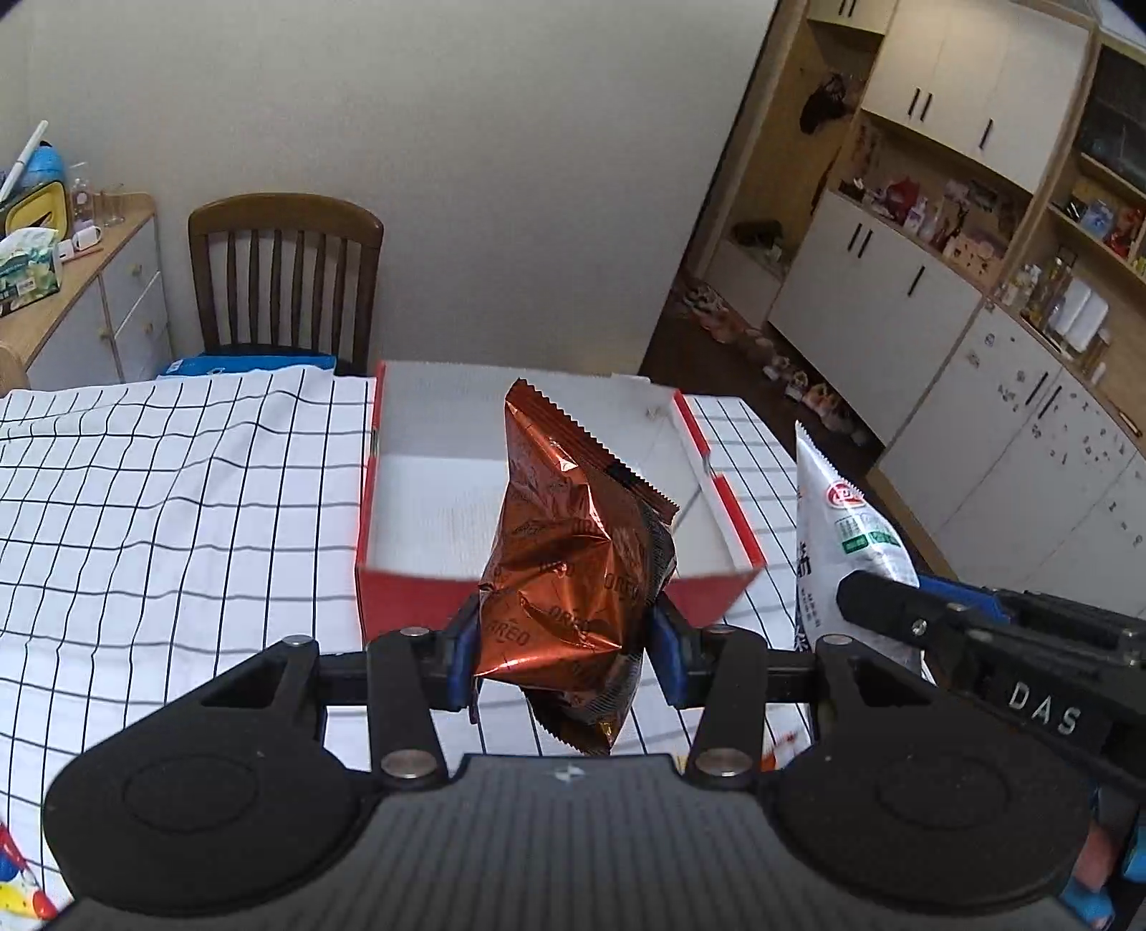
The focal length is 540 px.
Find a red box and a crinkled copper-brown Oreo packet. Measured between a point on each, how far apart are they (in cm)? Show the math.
Red box: at (412, 601), depth ≈ 30.4 cm
Crinkled copper-brown Oreo packet: at (573, 559), depth ≈ 12.7 cm
Difference in the image plane ≈ 10.8 cm
Depth difference = 30.4 - 12.7 = 17.7 cm
Straight-line distance = sqrt(difference in the image plane^2 + depth difference^2) = sqrt(10.8^2 + 17.7^2) = 20.7 cm
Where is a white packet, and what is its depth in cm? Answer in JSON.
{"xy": [851, 538], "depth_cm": 16.6}
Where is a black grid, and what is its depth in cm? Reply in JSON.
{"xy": [179, 501], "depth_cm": 37.1}
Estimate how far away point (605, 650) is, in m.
0.12
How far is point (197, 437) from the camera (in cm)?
42.9
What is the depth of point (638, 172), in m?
1.08
